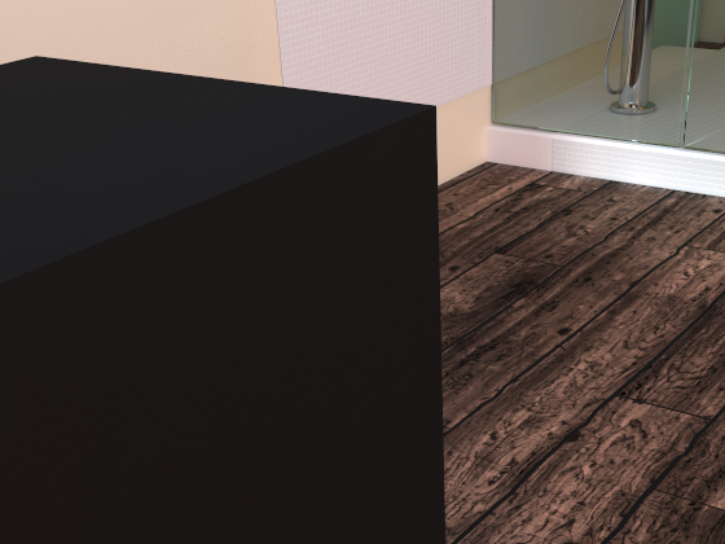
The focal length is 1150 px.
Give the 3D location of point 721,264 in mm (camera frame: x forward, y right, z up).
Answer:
(3025, 947, 18)

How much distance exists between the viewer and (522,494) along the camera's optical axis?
2.06 meters

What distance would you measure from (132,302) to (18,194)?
207 millimetres

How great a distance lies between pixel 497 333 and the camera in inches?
106

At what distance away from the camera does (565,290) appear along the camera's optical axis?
291cm

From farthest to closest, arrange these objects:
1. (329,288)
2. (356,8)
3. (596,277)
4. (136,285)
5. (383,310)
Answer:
1. (356,8)
2. (596,277)
3. (383,310)
4. (329,288)
5. (136,285)

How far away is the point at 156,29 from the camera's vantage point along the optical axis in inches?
103

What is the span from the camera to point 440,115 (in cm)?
369

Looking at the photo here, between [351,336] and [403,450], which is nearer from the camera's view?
[351,336]

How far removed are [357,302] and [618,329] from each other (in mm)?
1341

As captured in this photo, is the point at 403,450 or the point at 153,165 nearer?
the point at 153,165

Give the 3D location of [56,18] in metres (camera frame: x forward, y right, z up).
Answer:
(2.40, -0.63, 0.52)

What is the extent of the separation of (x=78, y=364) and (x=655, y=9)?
9.08ft

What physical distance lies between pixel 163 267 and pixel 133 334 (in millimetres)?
76

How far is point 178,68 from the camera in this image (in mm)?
2705

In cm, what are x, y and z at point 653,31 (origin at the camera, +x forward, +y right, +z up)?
(351, 87, 72)

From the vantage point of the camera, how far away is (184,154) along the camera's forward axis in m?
1.38

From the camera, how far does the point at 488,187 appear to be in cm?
373

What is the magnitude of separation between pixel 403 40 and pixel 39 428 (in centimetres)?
251

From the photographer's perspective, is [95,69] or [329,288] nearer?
[329,288]

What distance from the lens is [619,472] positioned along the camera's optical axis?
2114 mm

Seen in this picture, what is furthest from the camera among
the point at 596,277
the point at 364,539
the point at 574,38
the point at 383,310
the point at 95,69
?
the point at 574,38

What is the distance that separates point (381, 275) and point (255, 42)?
60.1 inches
